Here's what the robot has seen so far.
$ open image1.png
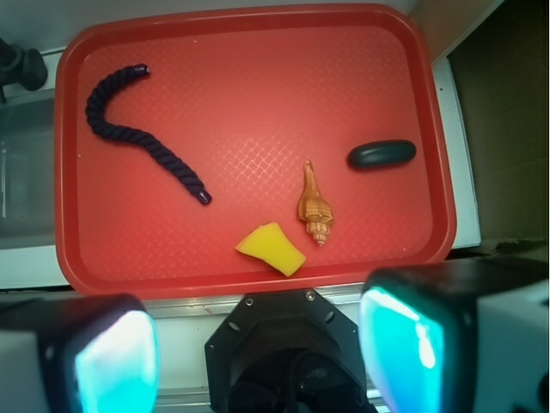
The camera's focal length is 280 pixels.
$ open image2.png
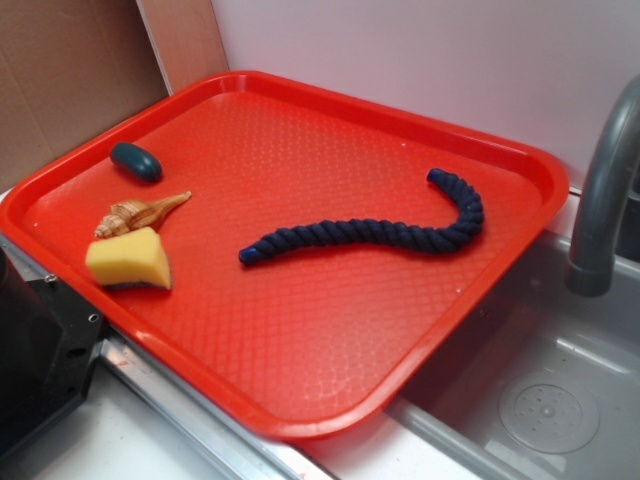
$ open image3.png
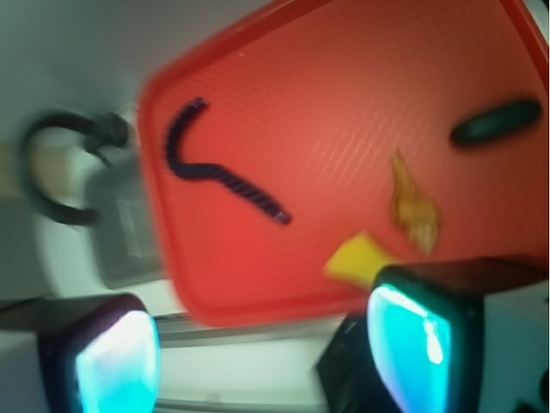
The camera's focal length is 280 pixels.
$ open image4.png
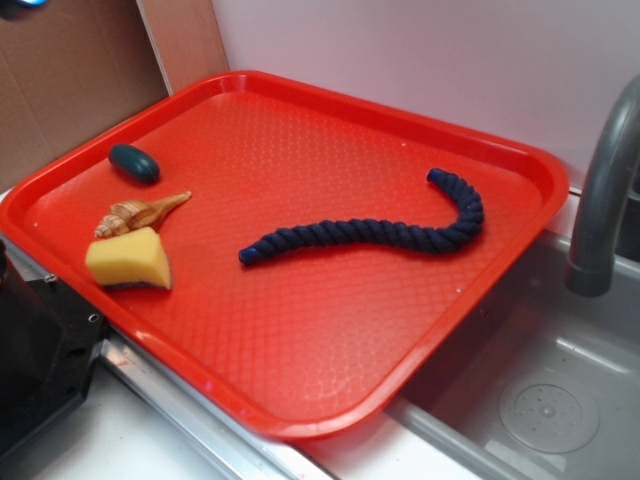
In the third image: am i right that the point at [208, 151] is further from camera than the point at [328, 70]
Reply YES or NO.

YES.

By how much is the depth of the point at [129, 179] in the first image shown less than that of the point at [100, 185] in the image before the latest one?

7.2 cm.

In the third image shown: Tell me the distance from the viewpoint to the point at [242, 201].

27.9 cm.

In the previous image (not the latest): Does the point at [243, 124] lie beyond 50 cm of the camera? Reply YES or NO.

NO.

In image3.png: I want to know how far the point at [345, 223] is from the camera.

24.1 cm.

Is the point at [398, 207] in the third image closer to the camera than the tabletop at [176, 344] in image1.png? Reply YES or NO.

YES.

